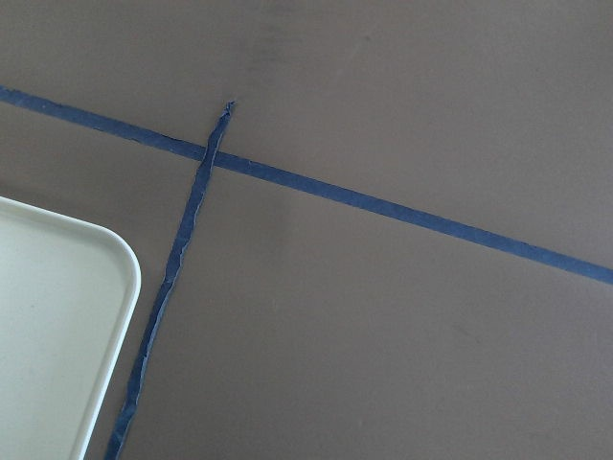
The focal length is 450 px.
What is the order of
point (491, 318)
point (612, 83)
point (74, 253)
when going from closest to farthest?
1. point (74, 253)
2. point (491, 318)
3. point (612, 83)

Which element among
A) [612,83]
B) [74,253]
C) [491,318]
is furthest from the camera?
[612,83]

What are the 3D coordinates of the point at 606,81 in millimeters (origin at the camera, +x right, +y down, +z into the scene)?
(215, -108, 318)

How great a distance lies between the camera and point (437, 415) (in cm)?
28.6

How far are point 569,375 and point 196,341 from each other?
245mm

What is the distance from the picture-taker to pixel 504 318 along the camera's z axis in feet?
0.970

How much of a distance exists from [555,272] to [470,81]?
0.143 m

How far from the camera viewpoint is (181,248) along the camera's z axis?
0.283 metres

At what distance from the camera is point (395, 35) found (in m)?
0.309

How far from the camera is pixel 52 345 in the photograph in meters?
0.269

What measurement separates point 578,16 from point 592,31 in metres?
0.014

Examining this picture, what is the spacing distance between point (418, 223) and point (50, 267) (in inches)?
9.23

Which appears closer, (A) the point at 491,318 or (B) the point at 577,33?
(A) the point at 491,318

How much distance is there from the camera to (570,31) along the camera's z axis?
0.320 metres

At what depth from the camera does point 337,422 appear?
0.281 meters

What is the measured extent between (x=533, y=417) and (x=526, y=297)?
0.078 metres

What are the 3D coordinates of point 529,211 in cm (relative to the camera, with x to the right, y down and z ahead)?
(15.2, -1.4, 30.4)

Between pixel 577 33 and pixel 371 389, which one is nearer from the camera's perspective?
pixel 371 389

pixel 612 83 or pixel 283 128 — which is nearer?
pixel 283 128

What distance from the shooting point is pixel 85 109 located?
0.941 ft

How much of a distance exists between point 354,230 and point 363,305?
0.049 metres

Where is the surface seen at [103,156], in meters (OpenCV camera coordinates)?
(-0.130, -0.049, 0.285)

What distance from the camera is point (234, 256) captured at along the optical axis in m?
0.285
